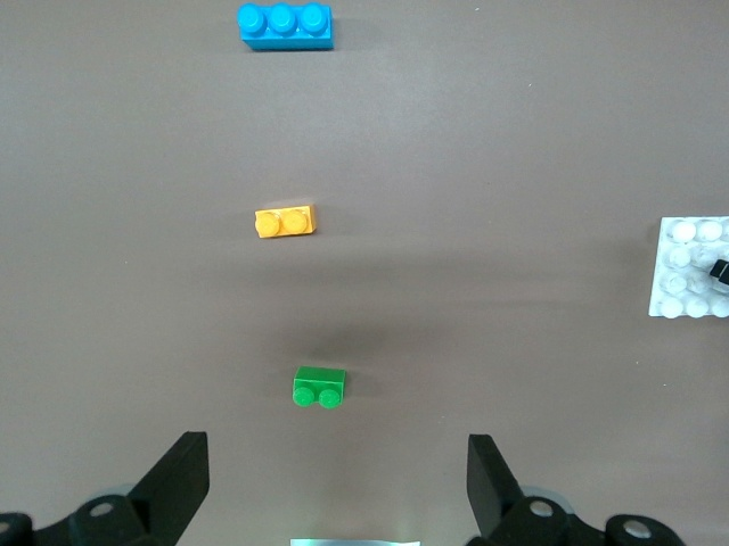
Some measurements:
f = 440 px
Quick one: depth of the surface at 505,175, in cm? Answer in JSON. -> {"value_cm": 52.5}
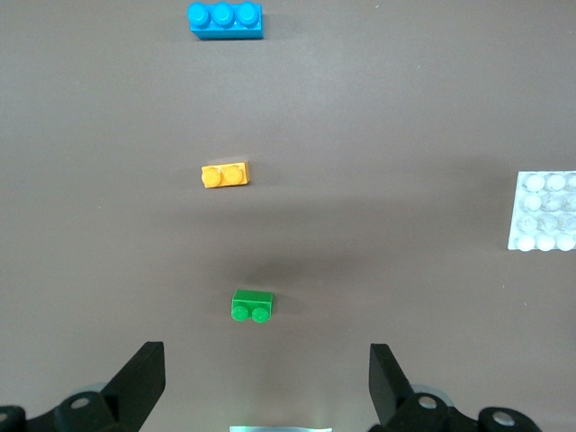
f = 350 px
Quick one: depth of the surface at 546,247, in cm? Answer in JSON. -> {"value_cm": 54.8}
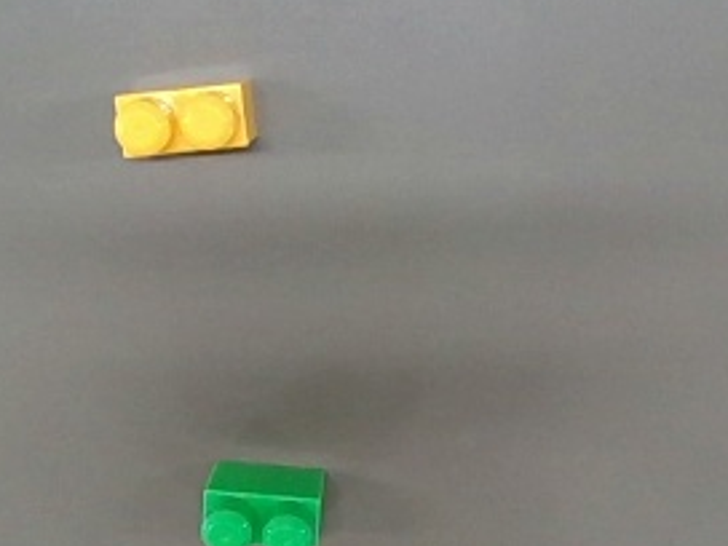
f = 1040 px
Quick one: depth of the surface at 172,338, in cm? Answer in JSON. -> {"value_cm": 57.6}
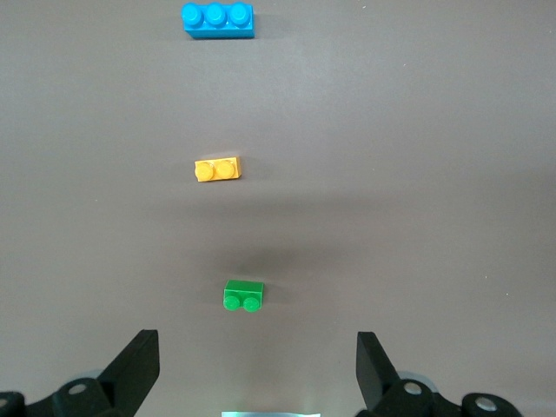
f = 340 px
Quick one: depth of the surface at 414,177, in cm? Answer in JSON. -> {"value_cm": 54.2}
